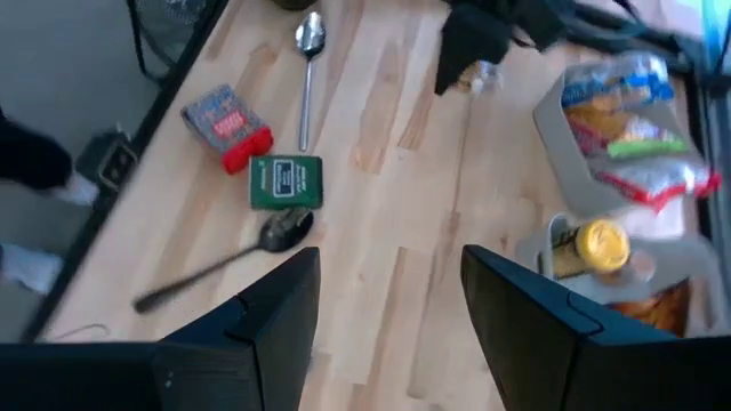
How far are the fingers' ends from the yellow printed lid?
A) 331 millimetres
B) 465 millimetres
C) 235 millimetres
A
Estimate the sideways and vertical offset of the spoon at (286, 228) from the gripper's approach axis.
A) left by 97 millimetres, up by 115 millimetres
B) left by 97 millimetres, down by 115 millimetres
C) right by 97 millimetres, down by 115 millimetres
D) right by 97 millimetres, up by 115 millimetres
B
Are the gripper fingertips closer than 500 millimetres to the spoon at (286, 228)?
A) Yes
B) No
A
